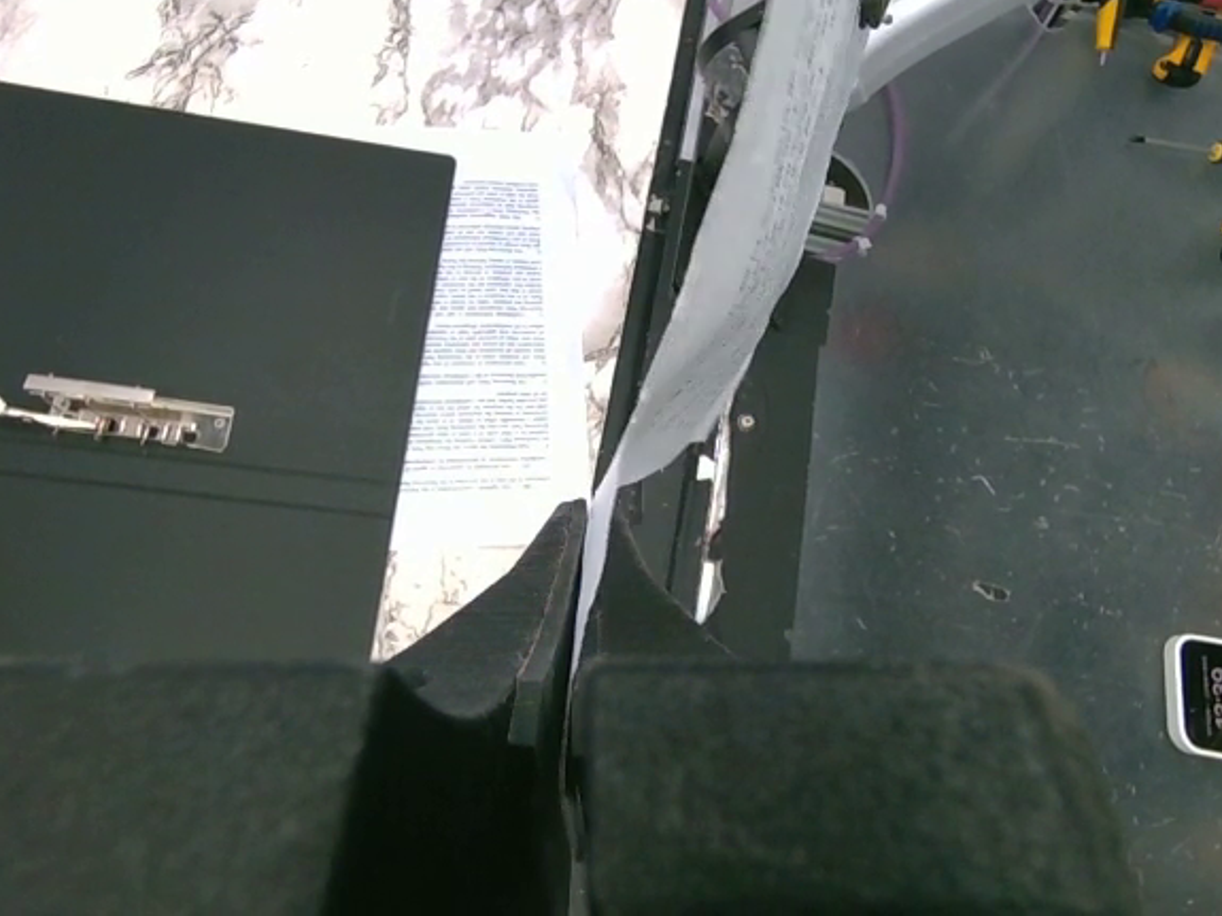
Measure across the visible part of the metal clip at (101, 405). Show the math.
True span ≈ 3.1 cm
Edge pixels: (97, 439), (104, 386)
Apparent span = sqrt((104 - 97)^2 + (439 - 386)^2) = 53 px
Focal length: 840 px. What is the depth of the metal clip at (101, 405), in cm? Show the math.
Distance = focal length * true span / apparent span = 840 * 3.1 / 53 = 49.1 cm
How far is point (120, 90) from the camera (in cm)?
55.3
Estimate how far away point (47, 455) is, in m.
0.474
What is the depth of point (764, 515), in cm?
54.0
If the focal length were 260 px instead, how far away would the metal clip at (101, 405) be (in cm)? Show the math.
Distance = focal length * true span / apparent span = 260 * 3.1 / 53 = 15.2 cm
